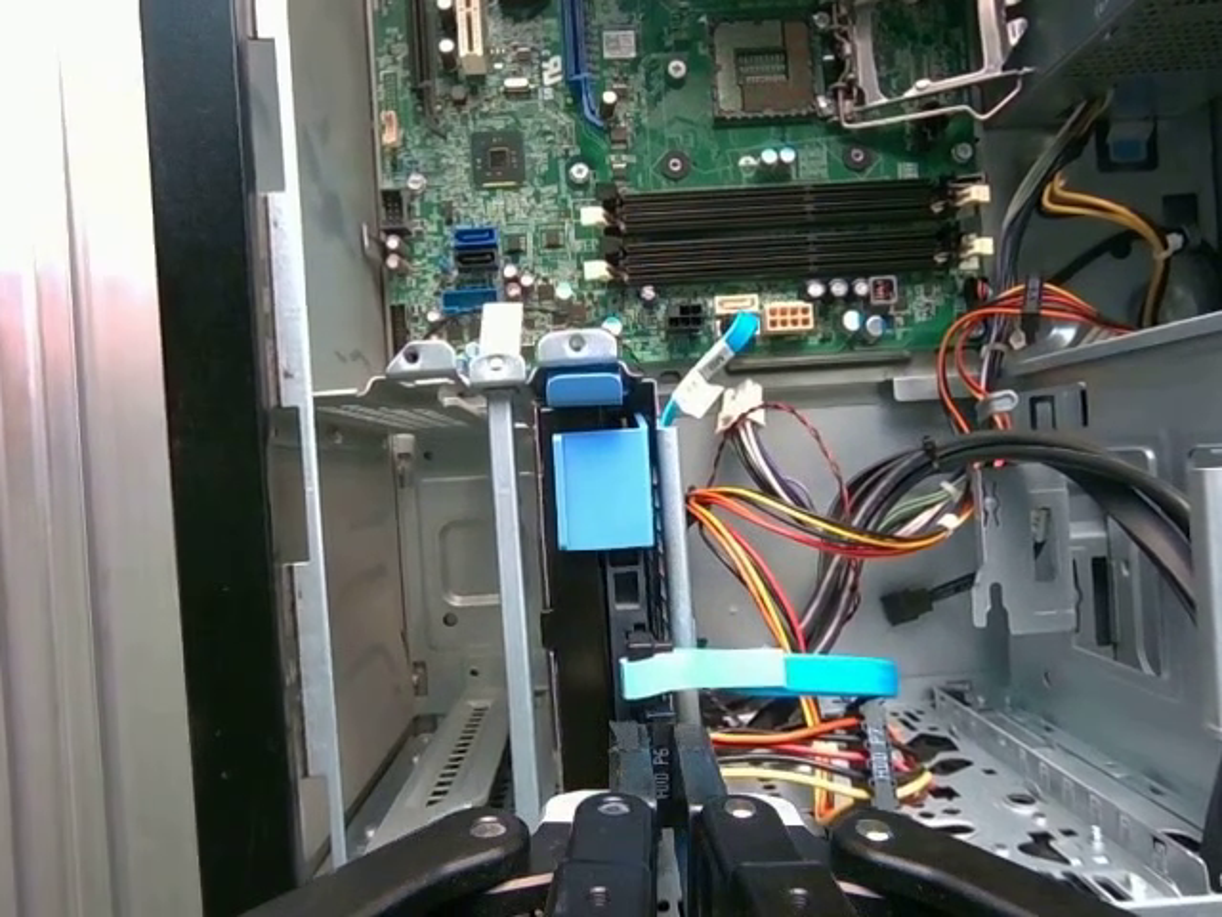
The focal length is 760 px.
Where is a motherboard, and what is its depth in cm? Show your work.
Location: (652, 170)
Endpoints: (382, 184), (980, 184)
Apparent span = 980 - 382 = 598 px
True span ≈ 24.0 cm
Distance = focal length × true span / apparent span = 760 × 24.0 / 598 = 30.5 cm
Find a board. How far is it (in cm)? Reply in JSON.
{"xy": [638, 39], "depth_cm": 30.9}
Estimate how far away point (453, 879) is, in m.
0.093
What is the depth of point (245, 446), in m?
0.148
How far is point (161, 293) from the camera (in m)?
0.148
